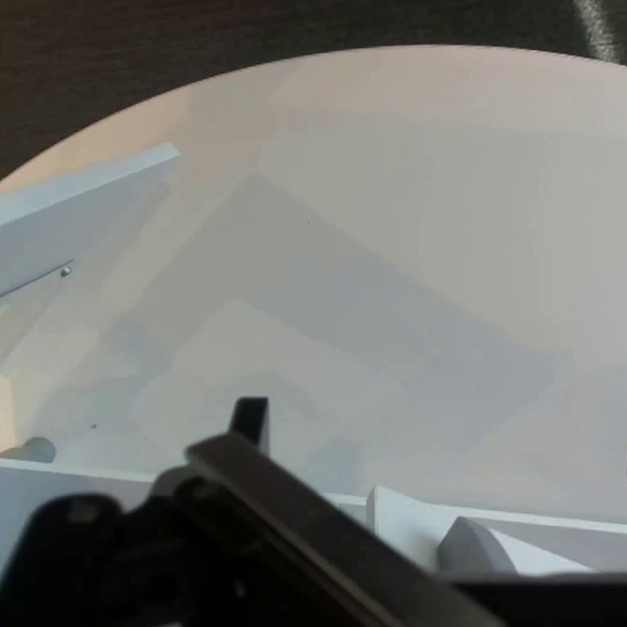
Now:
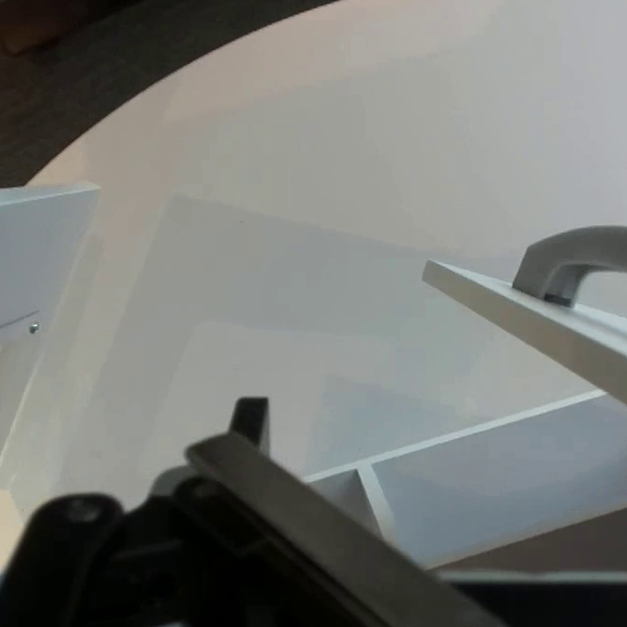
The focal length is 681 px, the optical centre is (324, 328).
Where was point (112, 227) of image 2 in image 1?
[184, 183]
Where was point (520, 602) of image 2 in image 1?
on the gripper
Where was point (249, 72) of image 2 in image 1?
[368, 83]
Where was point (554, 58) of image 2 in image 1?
out of view
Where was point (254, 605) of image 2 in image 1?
on the gripper
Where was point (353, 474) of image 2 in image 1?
hidden
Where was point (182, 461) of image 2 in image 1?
[172, 418]
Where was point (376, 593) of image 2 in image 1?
on the gripper
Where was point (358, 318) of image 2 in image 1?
[384, 353]
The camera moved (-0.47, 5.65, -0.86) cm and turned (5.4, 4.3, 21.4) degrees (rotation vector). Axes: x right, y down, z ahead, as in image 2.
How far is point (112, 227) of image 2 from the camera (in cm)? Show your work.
In image 1: (184, 183)
Lens distortion: small
Corrected for the turn = (184, 183) rotated by (-5.4, -4.3, -21.4) degrees = (101, 316)
Shift in y = 316 - 227 = 89 px
Pixels from centre = 316 - 328 = -12 px
Depth = (focal length × move down - pixels from centre × move ahead) / shift = (681 × 5.65 - (-12) × (-0.86)) / 89 = (3847.65 - 10.32) / 89 = 3837.33 / 89 = 43.1 cm
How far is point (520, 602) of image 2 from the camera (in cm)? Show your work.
In image 1: it moves with the camera, so can't triangulate
Depth ≈ 8.5 cm
